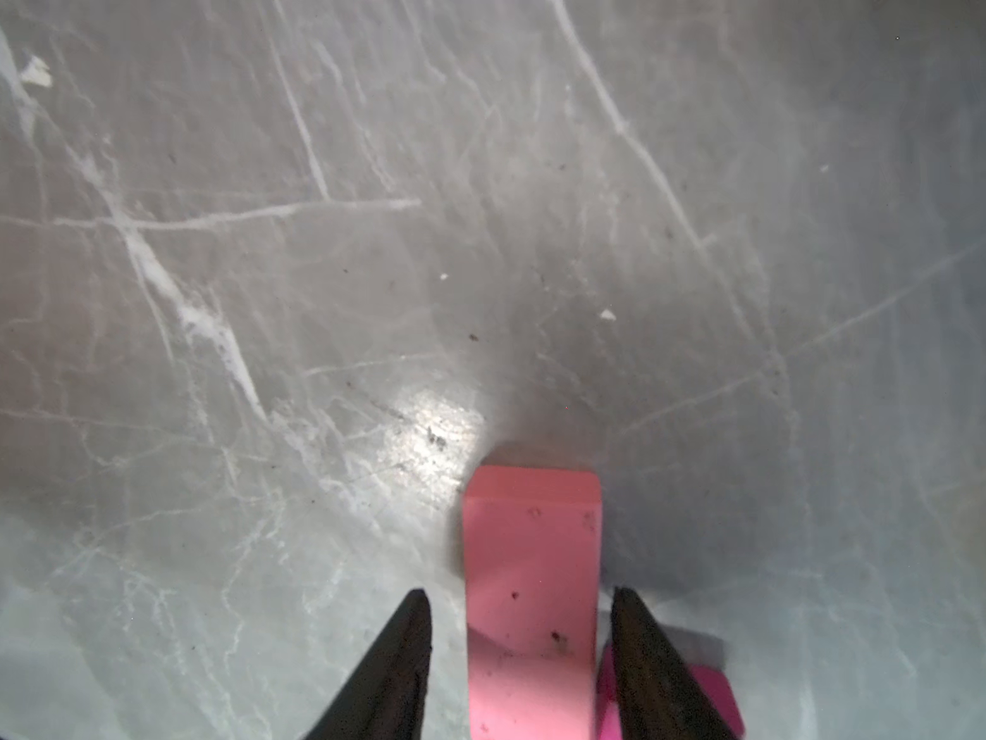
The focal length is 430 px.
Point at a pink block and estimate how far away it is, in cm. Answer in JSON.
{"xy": [532, 513], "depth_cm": 8.6}
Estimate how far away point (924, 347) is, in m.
0.084
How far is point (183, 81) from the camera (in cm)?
9.1
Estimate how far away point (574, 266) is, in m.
0.089
